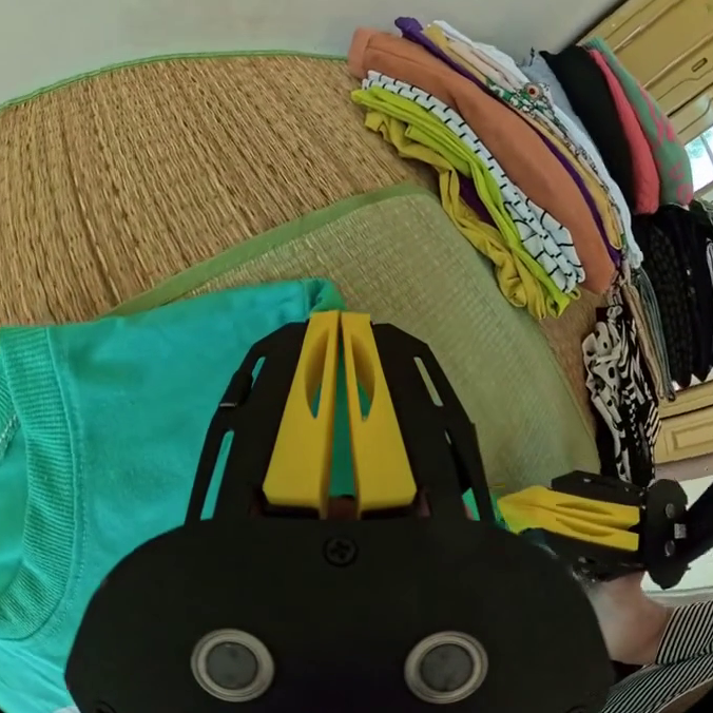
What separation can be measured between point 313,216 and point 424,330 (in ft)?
0.42

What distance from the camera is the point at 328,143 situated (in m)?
0.25

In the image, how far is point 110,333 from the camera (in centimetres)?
12.0

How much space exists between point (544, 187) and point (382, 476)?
1.100 ft

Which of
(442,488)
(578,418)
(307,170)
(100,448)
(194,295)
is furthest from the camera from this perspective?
(578,418)

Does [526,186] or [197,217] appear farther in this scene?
[526,186]

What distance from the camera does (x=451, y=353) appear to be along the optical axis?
251 mm

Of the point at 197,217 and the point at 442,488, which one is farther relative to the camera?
the point at 197,217

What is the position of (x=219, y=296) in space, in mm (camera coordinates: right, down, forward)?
(-80, -34, 159)

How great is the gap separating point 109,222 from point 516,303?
1.254 feet

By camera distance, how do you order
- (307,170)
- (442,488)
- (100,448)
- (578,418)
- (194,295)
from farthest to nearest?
(578,418), (307,170), (194,295), (100,448), (442,488)

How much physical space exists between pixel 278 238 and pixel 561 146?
0.32 m

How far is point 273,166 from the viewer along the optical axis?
8.27 inches

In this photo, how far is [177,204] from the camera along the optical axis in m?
0.16

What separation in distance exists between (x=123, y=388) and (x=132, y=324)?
0.03 meters

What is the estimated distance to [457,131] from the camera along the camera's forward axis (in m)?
0.26

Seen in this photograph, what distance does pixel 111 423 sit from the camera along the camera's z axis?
114 mm

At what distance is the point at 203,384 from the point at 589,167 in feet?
1.35

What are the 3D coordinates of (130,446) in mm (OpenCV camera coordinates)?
(-111, 47, 117)

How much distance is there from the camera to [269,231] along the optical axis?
192mm

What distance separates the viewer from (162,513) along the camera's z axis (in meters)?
0.12

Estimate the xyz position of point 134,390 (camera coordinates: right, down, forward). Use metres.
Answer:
(-0.111, 0.020, 0.124)

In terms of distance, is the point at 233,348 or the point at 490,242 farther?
the point at 490,242
